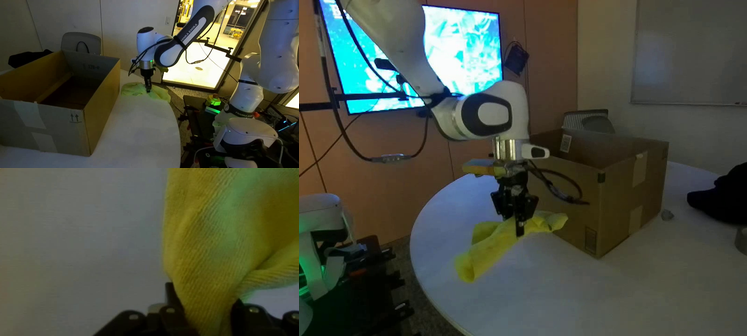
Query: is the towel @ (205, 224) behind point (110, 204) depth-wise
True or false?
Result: false
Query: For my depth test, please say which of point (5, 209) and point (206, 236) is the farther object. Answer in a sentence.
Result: Point (5, 209), it's more distant.
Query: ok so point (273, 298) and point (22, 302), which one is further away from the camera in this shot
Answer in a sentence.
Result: I think point (22, 302).
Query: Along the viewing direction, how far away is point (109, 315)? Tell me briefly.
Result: Maybe 31.8 cm.
